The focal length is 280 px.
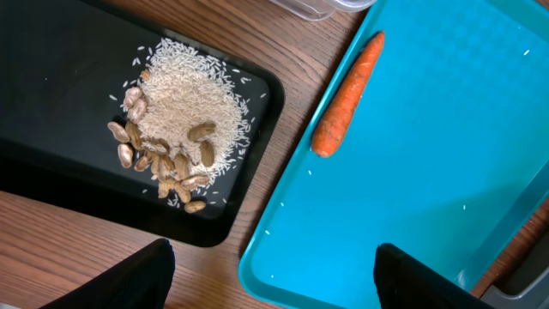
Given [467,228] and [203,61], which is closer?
[203,61]

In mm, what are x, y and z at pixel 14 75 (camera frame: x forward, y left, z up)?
(251, 238, 72)

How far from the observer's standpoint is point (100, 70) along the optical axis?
0.255m

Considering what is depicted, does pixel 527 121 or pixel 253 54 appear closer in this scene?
pixel 253 54

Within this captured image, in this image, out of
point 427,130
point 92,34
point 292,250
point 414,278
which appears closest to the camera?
point 414,278

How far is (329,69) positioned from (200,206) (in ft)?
0.643

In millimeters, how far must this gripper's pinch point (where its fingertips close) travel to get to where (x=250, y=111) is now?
199

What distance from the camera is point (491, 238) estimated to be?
351 millimetres

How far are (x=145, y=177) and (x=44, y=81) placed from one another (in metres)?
0.125

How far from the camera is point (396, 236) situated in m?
0.344

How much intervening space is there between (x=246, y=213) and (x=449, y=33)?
280 mm

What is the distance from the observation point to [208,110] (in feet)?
0.890

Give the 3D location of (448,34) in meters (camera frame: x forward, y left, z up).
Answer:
(0.272, -0.170, 0.119)

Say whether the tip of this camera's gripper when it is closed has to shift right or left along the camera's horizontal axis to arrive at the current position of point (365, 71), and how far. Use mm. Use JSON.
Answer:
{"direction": "right", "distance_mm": 86}

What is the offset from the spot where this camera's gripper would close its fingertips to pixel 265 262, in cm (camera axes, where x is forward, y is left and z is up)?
(24.7, 1.1, -9.8)

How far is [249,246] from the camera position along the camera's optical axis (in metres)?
0.317

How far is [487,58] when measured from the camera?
0.926 ft

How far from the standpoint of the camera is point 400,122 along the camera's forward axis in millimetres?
297

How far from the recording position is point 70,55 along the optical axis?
9.81 inches

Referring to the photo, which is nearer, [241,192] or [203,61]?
[203,61]

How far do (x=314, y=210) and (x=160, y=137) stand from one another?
0.605 ft

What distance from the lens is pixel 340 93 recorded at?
0.265 m

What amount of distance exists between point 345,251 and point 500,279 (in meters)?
0.239

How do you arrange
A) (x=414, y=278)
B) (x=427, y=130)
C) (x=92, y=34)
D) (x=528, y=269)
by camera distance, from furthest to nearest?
1. (x=528, y=269)
2. (x=427, y=130)
3. (x=92, y=34)
4. (x=414, y=278)

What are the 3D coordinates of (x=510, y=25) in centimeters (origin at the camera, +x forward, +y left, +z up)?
(27.4, -23.3, 12.9)

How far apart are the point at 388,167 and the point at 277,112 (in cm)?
14.3

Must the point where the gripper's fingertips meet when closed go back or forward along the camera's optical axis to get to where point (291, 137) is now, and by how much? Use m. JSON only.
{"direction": "forward", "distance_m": 0.199}
